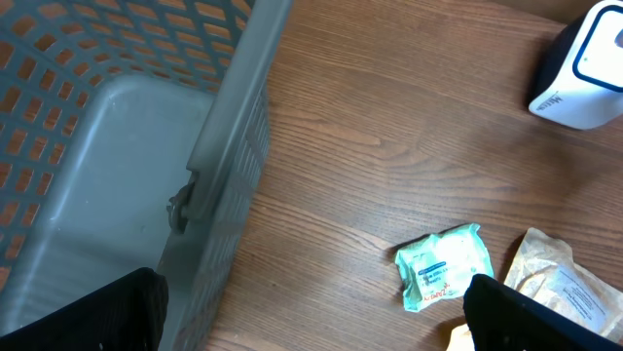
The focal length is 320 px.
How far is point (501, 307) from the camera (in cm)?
7.8
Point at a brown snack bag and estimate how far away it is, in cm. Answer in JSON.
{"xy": [546, 277], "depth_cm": 36.0}
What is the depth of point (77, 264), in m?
0.368
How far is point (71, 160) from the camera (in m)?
0.380
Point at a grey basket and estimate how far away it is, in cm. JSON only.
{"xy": [122, 112], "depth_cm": 39.9}
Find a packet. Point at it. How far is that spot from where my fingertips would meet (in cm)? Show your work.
Where the fingertips would meet: at (309, 288), depth: about 9.5 cm
Packet: at (440, 261), depth: about 36.6 cm
Forward = object depth - fingertip depth = 36.6 - 9.5 = 27.1 cm
Right of the fingertips: about 14.9 cm
Down from the fingertips: about 6.5 cm
Distance = sqrt(forward^2 + right^2 + down^2) = sqrt(27.1^2 + 14.9^2 + 6.5^2) = 31.6 cm
